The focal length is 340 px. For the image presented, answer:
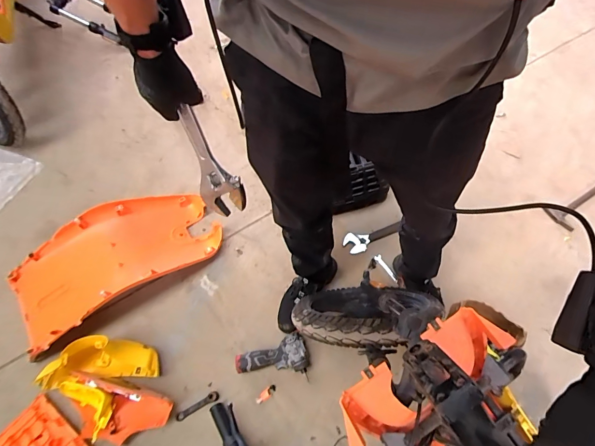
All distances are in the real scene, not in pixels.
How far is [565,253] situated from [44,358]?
1.69 m

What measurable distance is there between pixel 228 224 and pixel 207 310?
0.29m

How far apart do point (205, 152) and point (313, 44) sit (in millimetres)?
358

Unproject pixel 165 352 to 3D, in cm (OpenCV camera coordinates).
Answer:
(-39.0, 39.0, 107.9)

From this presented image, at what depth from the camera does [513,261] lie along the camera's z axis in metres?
1.07

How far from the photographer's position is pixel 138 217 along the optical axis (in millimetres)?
1239

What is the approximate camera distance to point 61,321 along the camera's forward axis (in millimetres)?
1127

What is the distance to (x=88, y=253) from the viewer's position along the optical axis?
117.6 cm

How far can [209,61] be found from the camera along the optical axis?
1551 millimetres

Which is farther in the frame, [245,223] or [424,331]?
[245,223]

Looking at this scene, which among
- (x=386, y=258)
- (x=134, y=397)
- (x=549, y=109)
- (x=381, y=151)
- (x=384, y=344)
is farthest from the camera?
(x=549, y=109)

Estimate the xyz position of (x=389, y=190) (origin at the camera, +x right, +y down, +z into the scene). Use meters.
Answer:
(0.330, -0.116, 1.181)

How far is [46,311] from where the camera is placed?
1148 mm

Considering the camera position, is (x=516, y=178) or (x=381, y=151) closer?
(x=381, y=151)

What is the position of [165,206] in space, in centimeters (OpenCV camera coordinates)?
(-46.0, -5.9, 127.1)

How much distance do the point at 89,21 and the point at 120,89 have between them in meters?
0.38

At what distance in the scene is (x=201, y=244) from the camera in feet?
3.88

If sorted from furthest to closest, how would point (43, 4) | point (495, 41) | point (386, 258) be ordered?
point (43, 4) → point (386, 258) → point (495, 41)

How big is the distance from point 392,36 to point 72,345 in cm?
112.3

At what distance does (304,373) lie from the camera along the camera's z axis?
3.254ft

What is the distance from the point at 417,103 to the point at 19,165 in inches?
65.75

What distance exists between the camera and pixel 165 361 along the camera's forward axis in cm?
107.1

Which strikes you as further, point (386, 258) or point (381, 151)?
point (386, 258)
